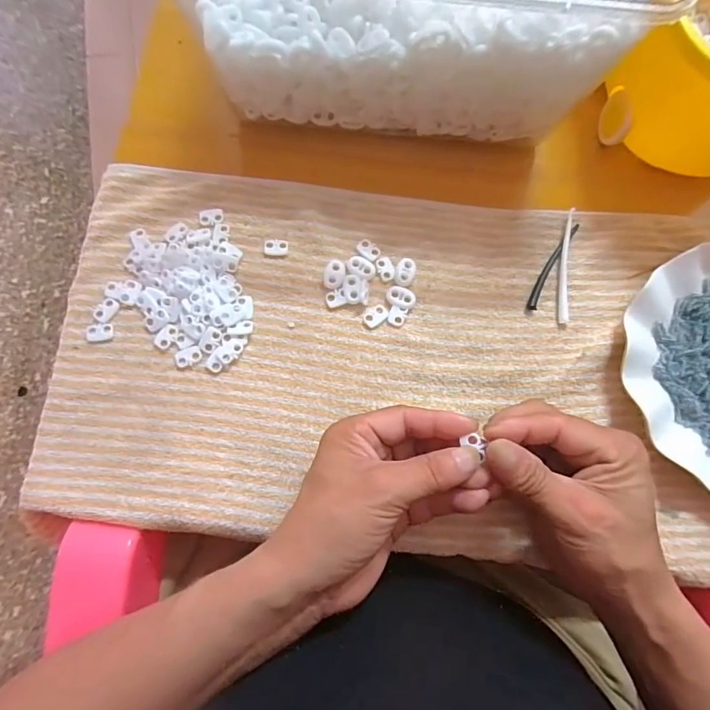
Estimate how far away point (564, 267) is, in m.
0.345
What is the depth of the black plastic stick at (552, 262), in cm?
35.1
